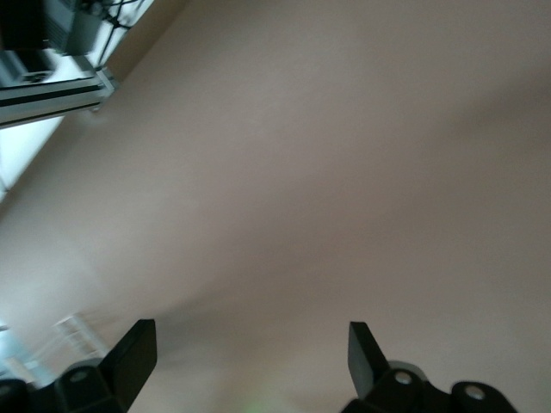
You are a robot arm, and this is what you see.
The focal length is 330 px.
Which sits in front relative to the camera, point (175,204) or point (272,206)?

point (272,206)

So how far away from us is point (174,15) in this picture? Answer in centimetres. Number only.

49.6

For the log: distance between point (272,206) and point (491,289)? Answer in centimetres. Number only.

36.0

Find how much deeper point (291,339) is than point (494,296) in this image. Answer in centimetres. Number only.

21.8

Is the camera more than 100 cm away from point (491,289)? Write 1 for yes and 0 for no.

0

Where along the depth axis is point (94,58), counting from the camera? Answer in centimetres. Number only.

58.0

Kindly provide the distance between point (175,204) and point (94,58). Answer in centimetres. Number only.

29.6

